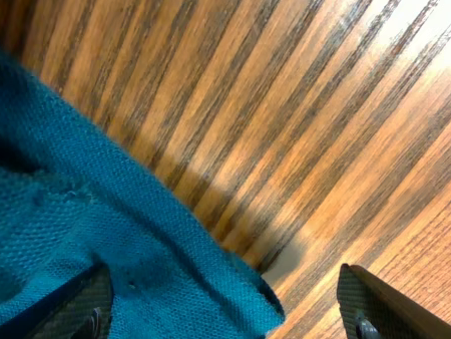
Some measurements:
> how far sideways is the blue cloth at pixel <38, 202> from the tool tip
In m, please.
left by 0.048
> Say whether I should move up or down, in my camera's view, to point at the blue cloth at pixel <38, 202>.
up
